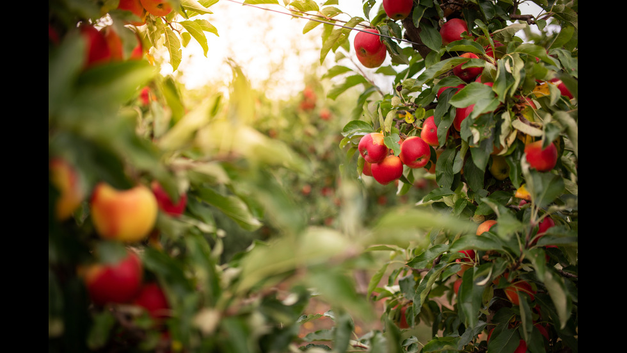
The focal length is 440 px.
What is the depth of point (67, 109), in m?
0.423
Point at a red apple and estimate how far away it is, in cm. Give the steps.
Pixel: (114, 280)
Edge pixels: (87, 290), (142, 269)
Span in pixels = √((142 − 87)² + (290 − 269)²) = 59 px
True span ≈ 6.4 cm
Depth = focal length × true span / span in pixels = 440 × 6.4 / 59 = 47.7 cm
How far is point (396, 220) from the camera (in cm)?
47.1
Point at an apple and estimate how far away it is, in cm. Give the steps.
Pixel: (123, 212)
Edge pixels: (90, 207), (156, 217)
Span in pixels = √((156 − 90)² + (217 − 207)²) = 67 px
True span ≈ 7.1 cm
Depth = focal length × true span / span in pixels = 440 × 7.1 / 67 = 46.6 cm
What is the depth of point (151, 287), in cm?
51.9
